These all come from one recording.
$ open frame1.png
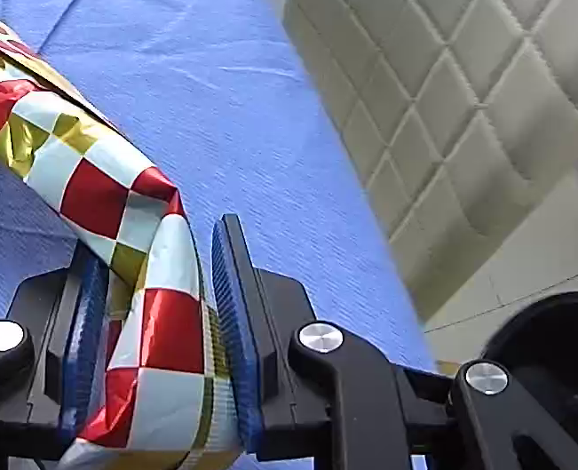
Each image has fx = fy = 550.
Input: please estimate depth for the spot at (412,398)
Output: 8.2 cm.
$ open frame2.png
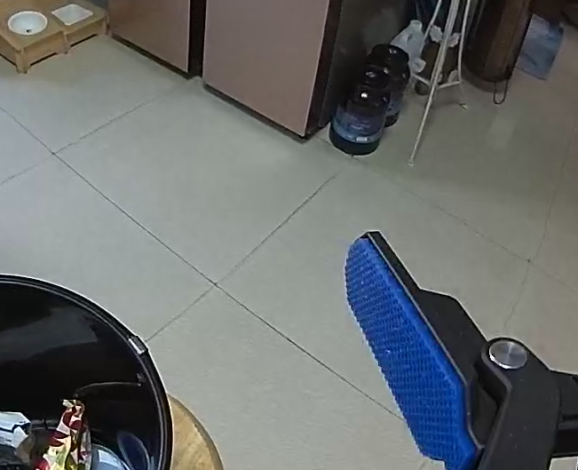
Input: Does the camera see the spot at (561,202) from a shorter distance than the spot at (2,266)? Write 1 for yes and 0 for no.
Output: 0
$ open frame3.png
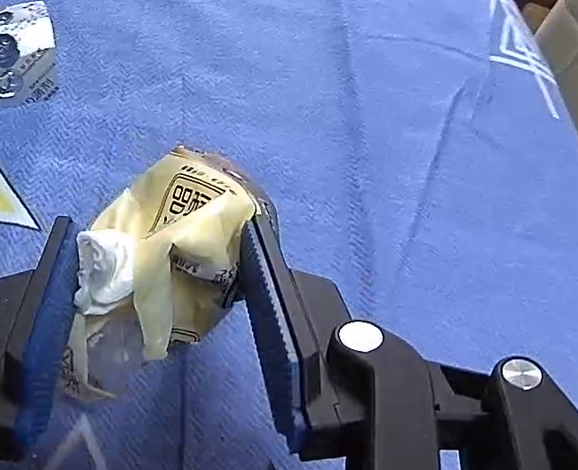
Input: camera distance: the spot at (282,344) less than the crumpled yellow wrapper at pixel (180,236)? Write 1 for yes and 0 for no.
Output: 1
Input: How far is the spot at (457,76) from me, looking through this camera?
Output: 25.5 cm.
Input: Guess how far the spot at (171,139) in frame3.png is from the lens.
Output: 18.9 cm.
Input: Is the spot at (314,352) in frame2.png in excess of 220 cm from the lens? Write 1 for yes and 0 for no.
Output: 0
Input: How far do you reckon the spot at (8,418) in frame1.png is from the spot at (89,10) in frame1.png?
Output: 23.8 cm.
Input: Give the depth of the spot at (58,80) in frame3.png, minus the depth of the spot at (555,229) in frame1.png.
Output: -110.5 cm.
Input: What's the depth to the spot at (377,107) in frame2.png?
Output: 147.7 cm.
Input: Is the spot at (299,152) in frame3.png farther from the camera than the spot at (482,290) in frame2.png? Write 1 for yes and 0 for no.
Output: 0
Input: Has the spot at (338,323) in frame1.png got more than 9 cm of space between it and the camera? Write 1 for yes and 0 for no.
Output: 1
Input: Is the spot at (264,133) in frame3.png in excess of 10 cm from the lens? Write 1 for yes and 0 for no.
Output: 1
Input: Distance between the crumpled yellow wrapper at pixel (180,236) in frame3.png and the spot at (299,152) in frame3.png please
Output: 9.6 cm.
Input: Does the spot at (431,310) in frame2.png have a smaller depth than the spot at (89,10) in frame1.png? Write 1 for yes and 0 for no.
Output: 1
